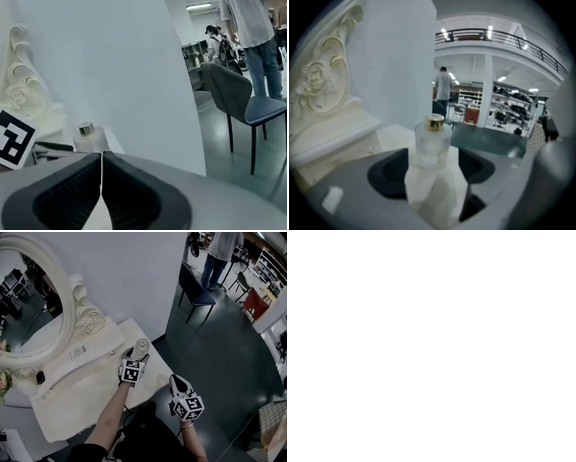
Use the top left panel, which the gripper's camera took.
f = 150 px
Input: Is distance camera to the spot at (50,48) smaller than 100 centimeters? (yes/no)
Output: Yes
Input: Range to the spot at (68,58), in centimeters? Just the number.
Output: 45
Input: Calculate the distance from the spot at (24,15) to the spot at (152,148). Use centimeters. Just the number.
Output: 71
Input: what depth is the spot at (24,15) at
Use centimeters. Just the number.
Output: 35
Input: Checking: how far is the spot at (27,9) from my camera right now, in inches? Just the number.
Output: 14
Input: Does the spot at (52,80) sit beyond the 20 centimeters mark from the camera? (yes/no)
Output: Yes
